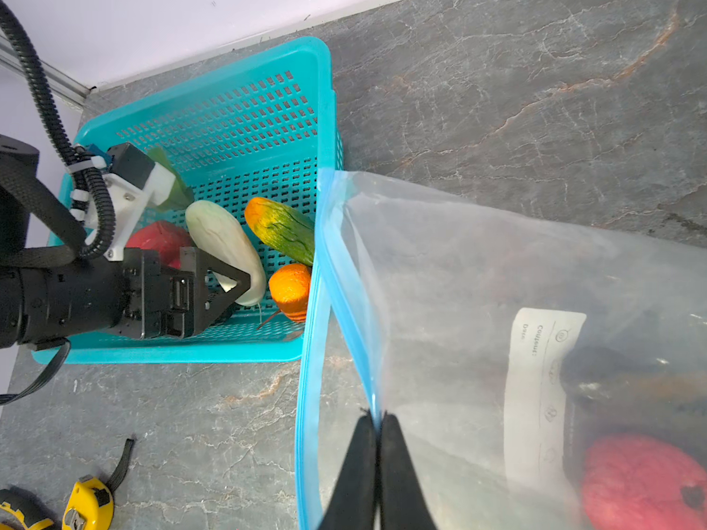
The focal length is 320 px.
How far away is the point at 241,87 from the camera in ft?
1.078

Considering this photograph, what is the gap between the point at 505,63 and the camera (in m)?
0.311

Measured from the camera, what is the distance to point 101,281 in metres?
0.247

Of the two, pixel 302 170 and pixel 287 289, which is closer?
pixel 287 289

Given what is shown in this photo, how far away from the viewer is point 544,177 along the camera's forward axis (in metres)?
0.278

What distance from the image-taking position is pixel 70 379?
1.607ft

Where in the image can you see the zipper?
(305, 372)

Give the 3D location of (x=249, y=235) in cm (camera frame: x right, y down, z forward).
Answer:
(-12.7, -3.5, 40.1)

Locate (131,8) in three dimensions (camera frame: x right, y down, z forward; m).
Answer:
(-0.331, -0.360, 0.486)

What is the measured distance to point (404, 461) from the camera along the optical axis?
0.074m

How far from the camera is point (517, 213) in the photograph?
28.1 cm

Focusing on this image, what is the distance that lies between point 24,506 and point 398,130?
65.9cm

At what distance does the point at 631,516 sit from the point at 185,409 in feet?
1.383

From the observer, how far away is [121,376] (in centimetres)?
45.0

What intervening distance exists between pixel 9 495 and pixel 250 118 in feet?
1.917

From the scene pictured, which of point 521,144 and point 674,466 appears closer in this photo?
point 674,466

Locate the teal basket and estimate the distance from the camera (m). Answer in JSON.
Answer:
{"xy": [192, 354], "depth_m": 0.264}

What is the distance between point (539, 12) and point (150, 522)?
67.2 centimetres

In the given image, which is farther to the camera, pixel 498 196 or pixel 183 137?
pixel 183 137
